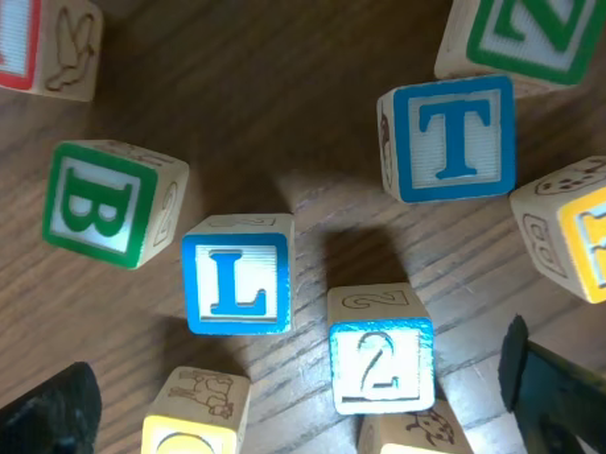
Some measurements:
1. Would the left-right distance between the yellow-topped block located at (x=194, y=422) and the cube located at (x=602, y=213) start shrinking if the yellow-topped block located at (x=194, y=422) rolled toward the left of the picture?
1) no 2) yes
1)
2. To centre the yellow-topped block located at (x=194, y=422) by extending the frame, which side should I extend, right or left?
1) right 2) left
2)
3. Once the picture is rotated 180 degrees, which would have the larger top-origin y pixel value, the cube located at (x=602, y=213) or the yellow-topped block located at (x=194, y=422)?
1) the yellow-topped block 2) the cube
2)
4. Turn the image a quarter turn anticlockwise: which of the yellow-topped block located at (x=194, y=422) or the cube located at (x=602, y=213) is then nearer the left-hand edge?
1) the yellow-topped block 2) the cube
2)
